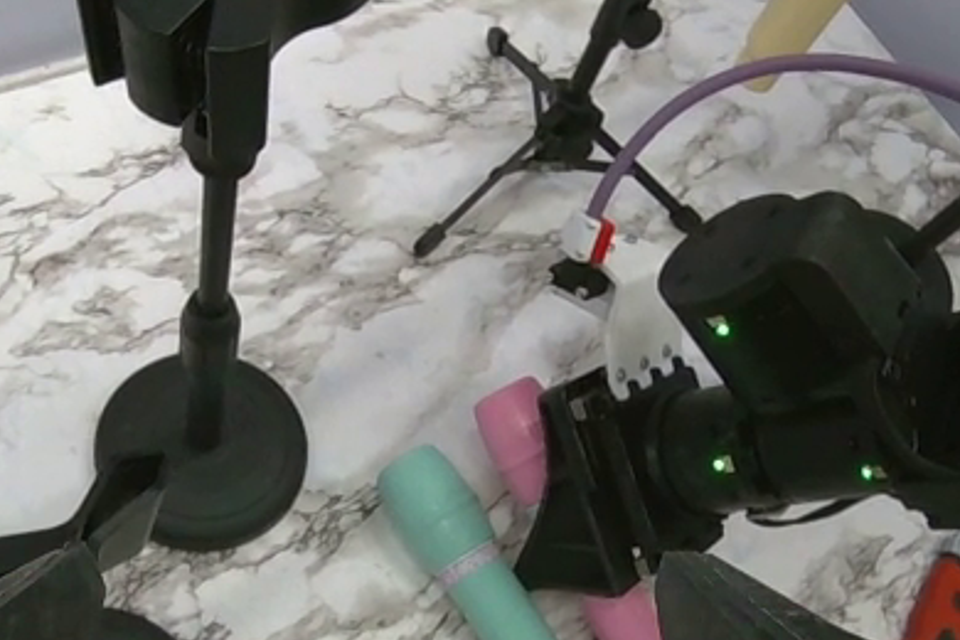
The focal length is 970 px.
Q: If a robot correctly reported which side of the pink microphone @ <624, 619> the teal microphone @ <436, 513> is on, what did it report, left or right?
A: left
Q: Which side of the pink microphone @ <624, 619>, right or left from the camera's view, can a gripper come in from sideways with no risk of bumping the teal microphone @ <436, 513>?
A: right
